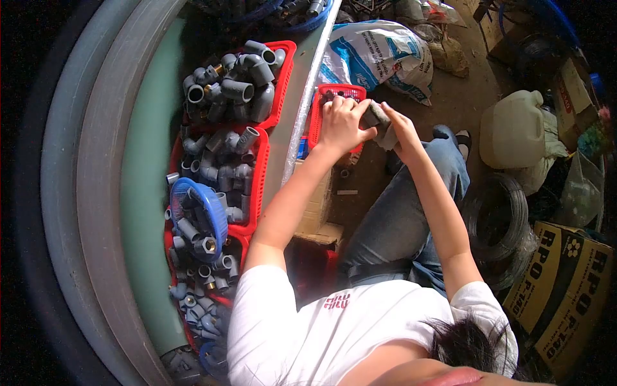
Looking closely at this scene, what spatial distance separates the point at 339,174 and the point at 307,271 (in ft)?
1.733

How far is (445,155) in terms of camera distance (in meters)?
0.352

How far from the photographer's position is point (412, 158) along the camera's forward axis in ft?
1.157

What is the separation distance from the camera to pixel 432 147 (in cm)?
38.2

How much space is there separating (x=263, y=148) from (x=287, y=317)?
272mm

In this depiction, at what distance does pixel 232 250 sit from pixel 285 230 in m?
0.156

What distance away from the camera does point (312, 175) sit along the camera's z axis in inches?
14.13

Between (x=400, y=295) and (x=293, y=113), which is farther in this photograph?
(x=293, y=113)

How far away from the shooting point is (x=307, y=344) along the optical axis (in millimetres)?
180

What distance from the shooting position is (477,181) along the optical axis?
90.3cm

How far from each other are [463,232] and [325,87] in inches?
28.69

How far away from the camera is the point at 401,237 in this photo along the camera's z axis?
41.5 cm

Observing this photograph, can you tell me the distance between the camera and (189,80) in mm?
327

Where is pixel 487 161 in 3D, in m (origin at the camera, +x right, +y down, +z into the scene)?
(1.026, -0.222, 0.864)

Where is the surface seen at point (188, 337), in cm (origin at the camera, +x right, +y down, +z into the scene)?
(-49.5, 52.7, 48.3)

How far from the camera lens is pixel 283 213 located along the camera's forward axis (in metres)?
0.348

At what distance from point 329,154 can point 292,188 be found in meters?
0.092

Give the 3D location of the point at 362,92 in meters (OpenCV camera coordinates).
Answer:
(0.176, -0.436, 0.717)

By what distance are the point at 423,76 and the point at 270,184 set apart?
911 millimetres
